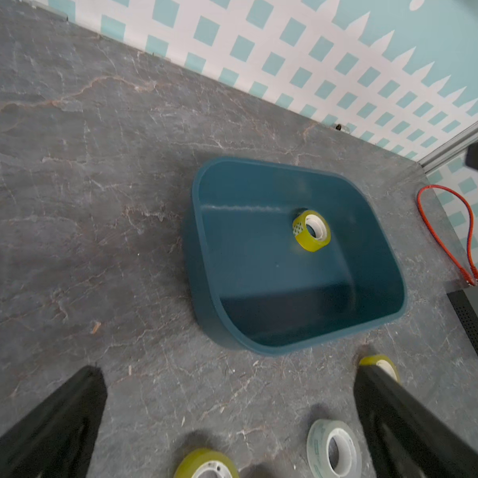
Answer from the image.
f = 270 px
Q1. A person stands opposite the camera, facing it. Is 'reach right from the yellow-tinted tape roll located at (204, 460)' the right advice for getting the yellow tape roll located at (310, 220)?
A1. no

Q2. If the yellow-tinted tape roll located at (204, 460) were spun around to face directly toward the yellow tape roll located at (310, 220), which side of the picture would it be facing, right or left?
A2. right

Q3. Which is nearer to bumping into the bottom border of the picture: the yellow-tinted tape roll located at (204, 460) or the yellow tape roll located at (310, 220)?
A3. the yellow-tinted tape roll

